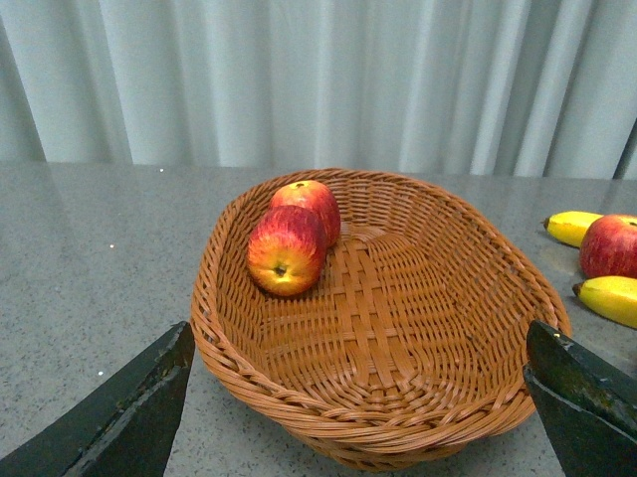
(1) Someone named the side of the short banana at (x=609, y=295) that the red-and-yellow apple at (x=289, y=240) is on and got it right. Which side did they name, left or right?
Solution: left
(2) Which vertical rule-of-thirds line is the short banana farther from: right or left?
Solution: left
